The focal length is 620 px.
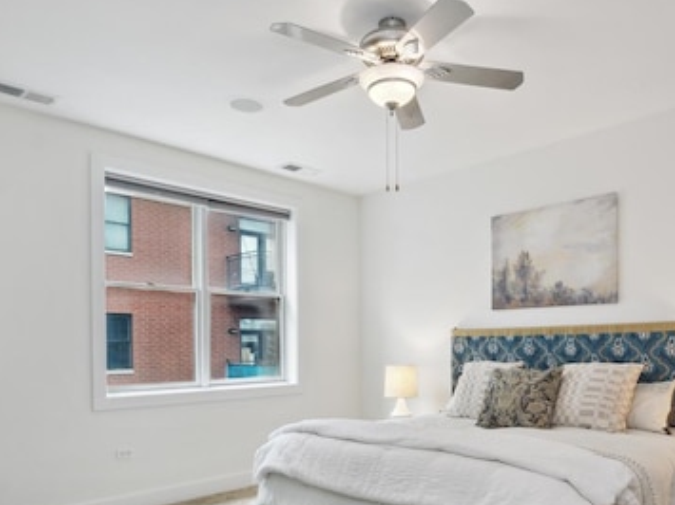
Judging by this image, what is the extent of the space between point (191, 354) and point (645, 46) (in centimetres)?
371

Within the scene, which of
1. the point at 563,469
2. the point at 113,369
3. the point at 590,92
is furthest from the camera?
the point at 113,369

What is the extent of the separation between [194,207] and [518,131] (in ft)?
8.31

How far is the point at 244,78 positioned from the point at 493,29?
1361 millimetres

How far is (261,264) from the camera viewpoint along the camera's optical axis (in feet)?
18.0

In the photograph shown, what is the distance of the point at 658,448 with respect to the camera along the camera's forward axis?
3034 millimetres

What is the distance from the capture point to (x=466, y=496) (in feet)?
8.11

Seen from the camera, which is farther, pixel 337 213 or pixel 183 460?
pixel 337 213

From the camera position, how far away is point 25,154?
401 cm

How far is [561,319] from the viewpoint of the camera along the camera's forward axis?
4.37m

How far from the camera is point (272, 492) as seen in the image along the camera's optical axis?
11.2 feet

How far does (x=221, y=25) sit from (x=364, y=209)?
3.29m

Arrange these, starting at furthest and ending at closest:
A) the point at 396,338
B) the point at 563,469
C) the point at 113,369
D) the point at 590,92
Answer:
the point at 396,338 → the point at 113,369 → the point at 590,92 → the point at 563,469

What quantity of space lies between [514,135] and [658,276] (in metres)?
1.36

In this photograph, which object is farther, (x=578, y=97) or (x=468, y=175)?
(x=468, y=175)

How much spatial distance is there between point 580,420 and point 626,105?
1.95 metres

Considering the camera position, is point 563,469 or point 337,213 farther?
point 337,213

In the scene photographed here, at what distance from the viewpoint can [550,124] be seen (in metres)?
4.16

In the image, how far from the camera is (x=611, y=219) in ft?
13.6

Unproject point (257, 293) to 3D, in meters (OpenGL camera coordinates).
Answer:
(-0.68, -0.36, -5.37)

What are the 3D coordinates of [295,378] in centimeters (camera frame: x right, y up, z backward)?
(-36, -112, -539)

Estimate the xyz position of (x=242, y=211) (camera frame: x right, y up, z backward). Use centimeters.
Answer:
(-79, 33, -524)

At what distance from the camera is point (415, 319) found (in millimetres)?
5436
